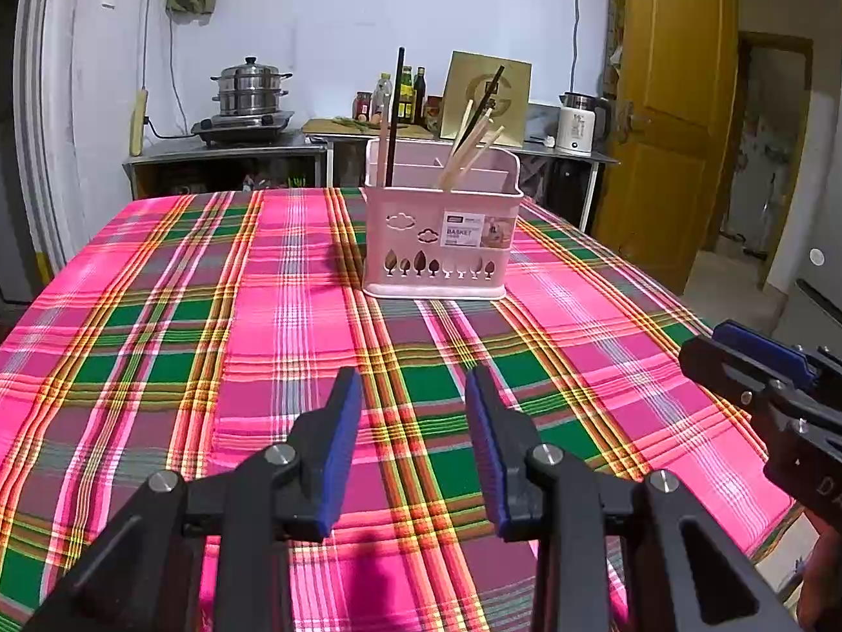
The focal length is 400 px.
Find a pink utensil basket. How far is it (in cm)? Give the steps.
Pixel: (433, 244)
Edges: (367, 218), (515, 222)
Span in pixels = √((515 − 367)² + (222 − 218)²) = 148 px
Physical span ≈ 13.8 cm
Distance from the camera = focal length × physical span ÷ span in pixels = 400 × 13.8 ÷ 148 = 37.3 cm
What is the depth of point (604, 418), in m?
0.254
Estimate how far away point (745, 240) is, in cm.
284.7
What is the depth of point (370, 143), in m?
0.380
